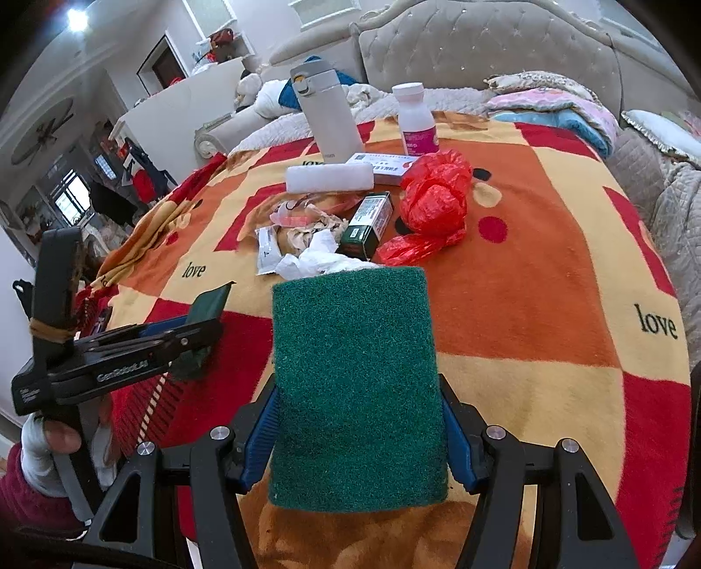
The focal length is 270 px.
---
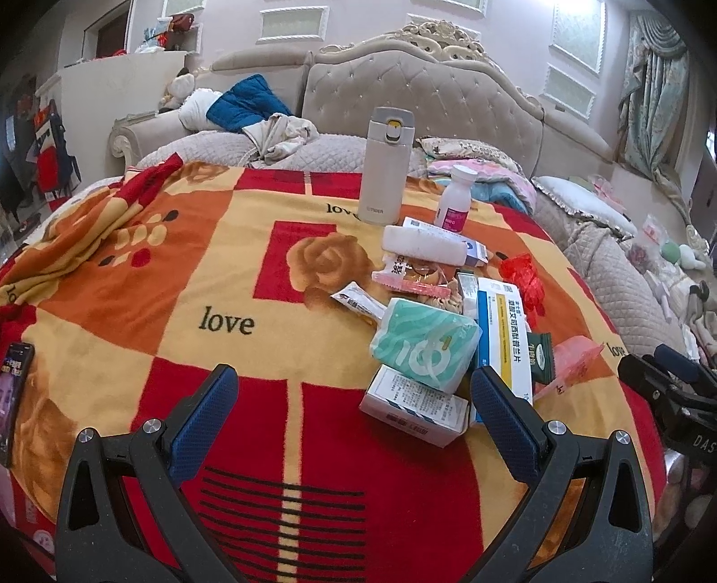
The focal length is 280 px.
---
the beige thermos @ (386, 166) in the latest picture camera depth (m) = 0.340
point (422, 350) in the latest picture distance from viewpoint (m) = 0.184
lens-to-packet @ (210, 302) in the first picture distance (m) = 0.209
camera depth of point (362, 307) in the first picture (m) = 0.108
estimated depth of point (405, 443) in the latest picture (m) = 0.175
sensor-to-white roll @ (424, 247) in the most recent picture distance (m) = 0.262
